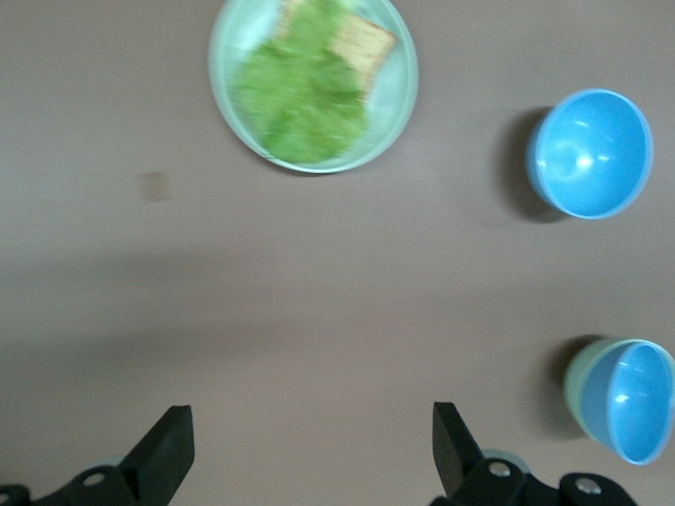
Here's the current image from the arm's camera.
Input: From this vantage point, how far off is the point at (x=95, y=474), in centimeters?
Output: 10.4 centimeters
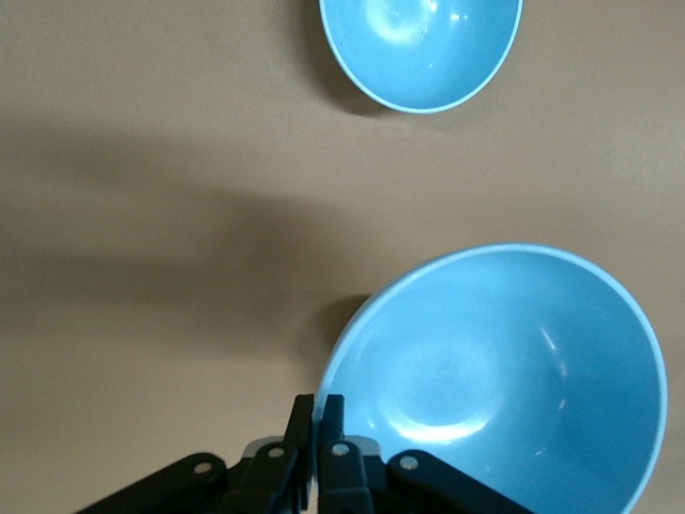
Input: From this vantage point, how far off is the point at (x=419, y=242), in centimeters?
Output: 37.3 centimeters
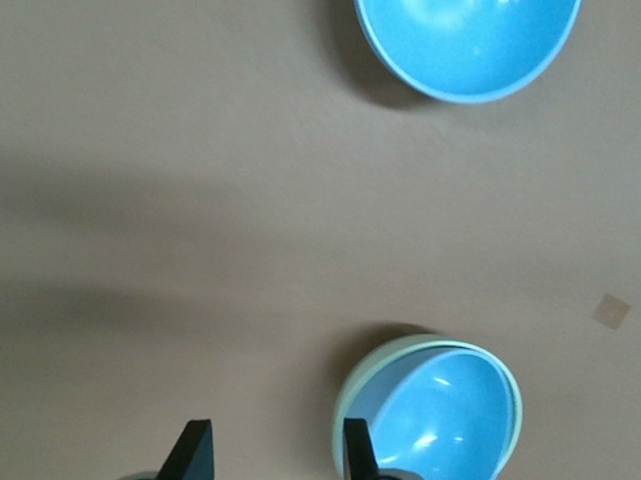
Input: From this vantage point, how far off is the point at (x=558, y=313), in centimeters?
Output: 40.4 centimeters
